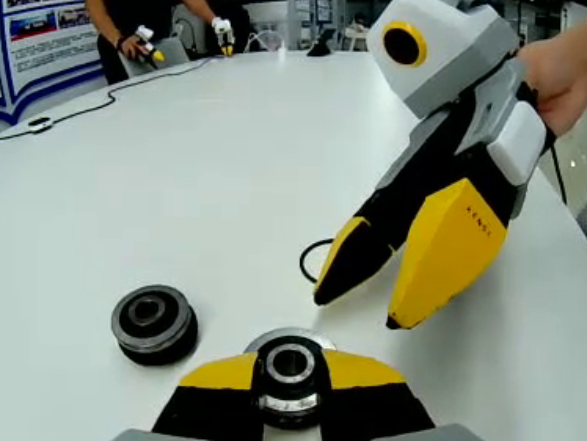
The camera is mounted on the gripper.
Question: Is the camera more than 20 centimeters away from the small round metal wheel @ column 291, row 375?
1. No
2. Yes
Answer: 1

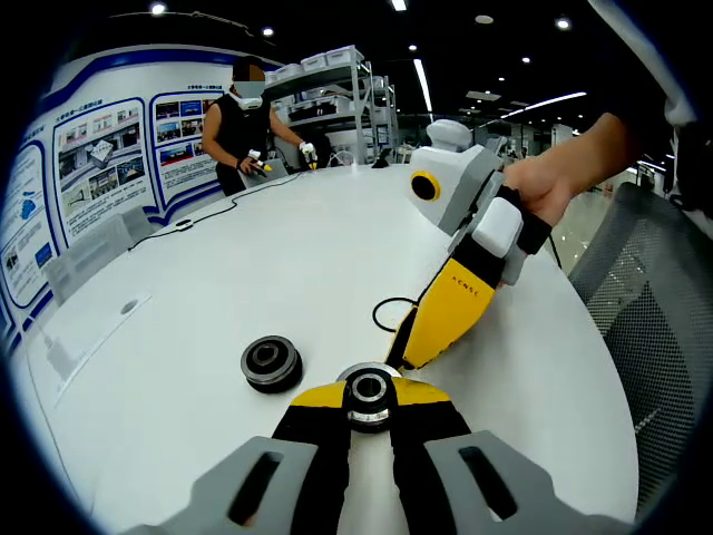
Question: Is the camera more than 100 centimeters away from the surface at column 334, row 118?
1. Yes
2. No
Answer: 1

